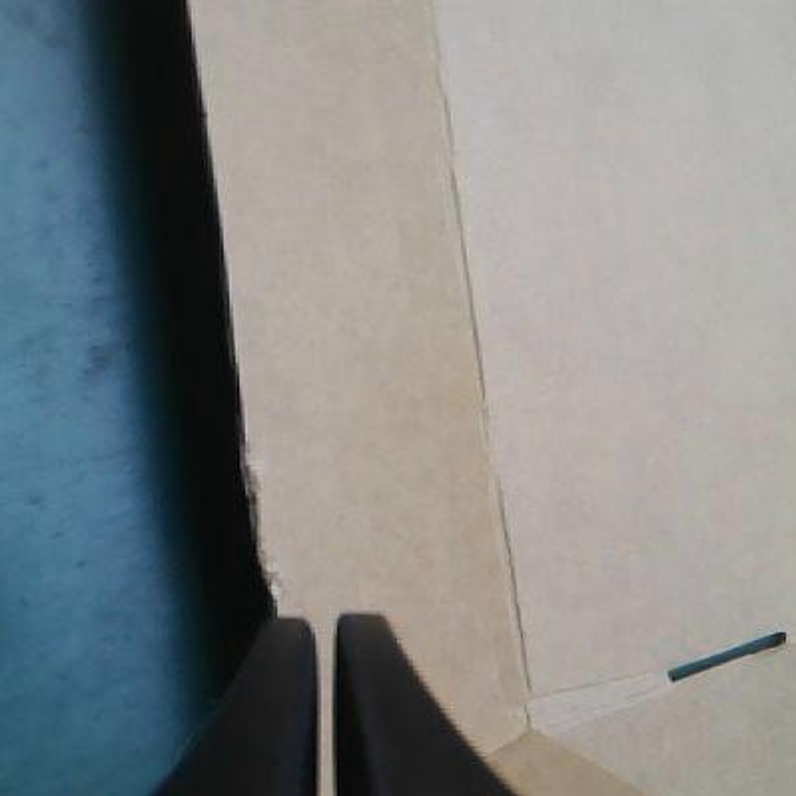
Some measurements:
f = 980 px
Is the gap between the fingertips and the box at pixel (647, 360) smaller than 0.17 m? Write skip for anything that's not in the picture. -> no
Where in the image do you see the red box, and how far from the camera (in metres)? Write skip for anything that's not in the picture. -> skip
